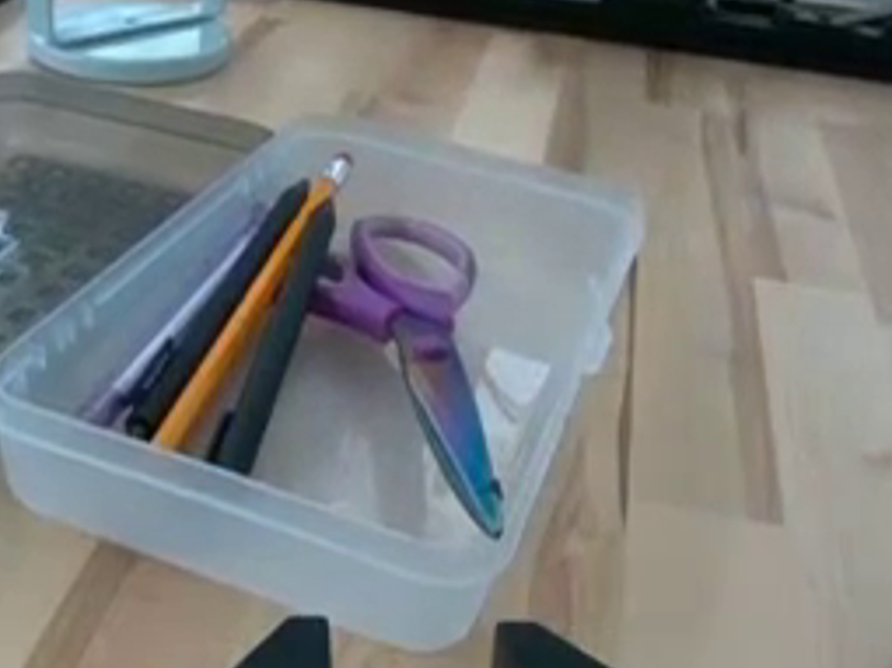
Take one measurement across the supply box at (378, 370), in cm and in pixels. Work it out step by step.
True size ≈ 13.7 cm
Edge pixels: (109, 266), (563, 442)
Size in pixels = sqrt((563 - 109)^2 + (442 - 266)^2) = 487 px
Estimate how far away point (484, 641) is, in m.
0.27
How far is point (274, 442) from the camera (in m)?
0.32
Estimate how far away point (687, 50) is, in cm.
65.4
